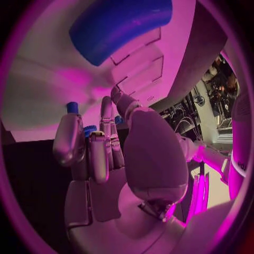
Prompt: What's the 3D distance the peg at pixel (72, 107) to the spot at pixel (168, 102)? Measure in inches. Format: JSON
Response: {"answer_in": 17.9}

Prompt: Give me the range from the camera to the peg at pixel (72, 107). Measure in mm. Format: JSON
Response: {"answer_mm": 81}

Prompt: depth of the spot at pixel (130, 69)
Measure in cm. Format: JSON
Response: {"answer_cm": 7.7}

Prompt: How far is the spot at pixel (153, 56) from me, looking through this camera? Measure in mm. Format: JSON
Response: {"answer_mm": 64}

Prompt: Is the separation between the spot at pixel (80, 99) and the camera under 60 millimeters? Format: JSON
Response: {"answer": false}

